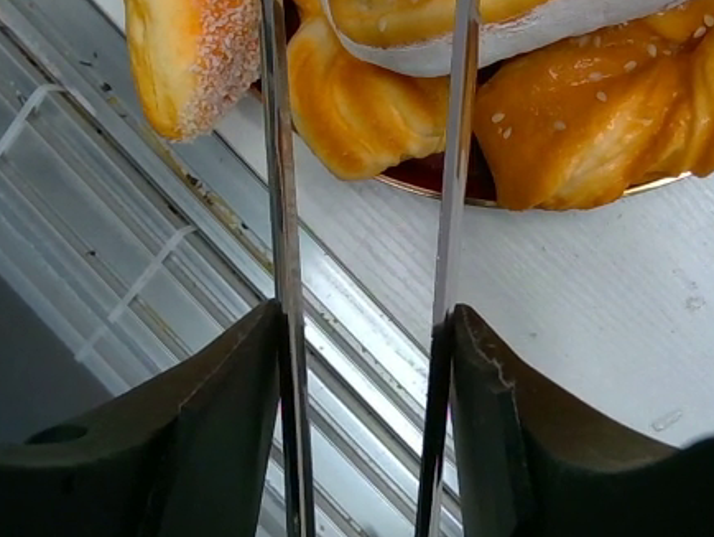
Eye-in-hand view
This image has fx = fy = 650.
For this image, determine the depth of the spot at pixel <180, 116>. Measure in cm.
About 22.6 cm from the camera.
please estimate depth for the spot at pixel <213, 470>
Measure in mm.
I'd say 72 mm.
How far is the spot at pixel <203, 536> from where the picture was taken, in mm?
About 69 mm.
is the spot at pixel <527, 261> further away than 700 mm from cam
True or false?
false
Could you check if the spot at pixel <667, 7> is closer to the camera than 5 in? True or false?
false
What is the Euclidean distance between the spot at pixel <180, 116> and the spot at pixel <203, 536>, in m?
It comes to 0.182 m.
